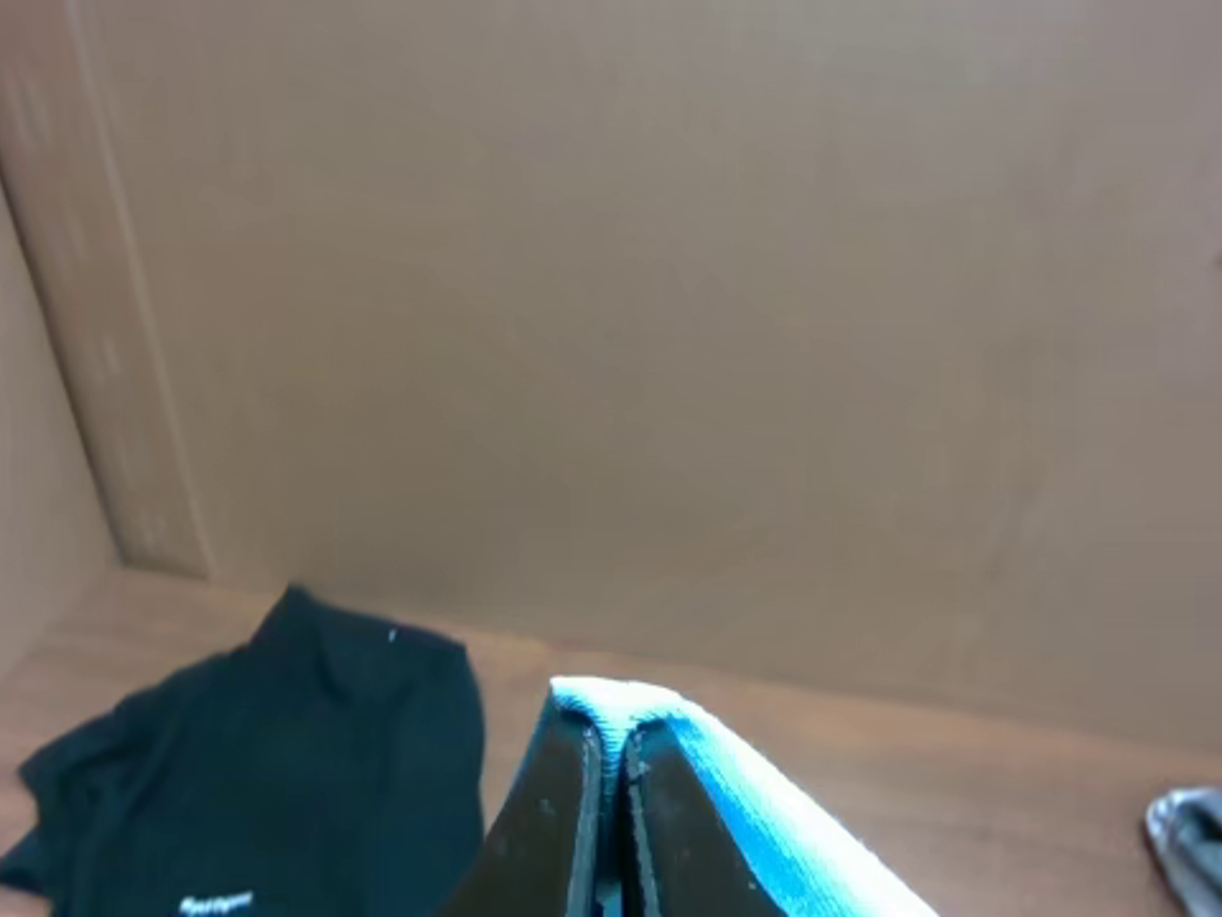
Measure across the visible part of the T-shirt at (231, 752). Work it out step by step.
Actual size: about 37.5 cm
Opposite edges: (36, 752), (482, 752)
Size in the image = 482 - 36 = 446 px
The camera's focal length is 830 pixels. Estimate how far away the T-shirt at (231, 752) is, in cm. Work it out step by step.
Depth = focal length * actual size / size in the image = 830 * 37.5 / 446 = 69.8 cm
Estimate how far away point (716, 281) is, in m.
0.666
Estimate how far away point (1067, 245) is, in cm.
62.7
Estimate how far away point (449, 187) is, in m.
0.638
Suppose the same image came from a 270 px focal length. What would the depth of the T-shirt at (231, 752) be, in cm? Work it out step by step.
Depth = focal length * actual size / size in the image = 270 * 37.5 / 446 = 22.7 cm
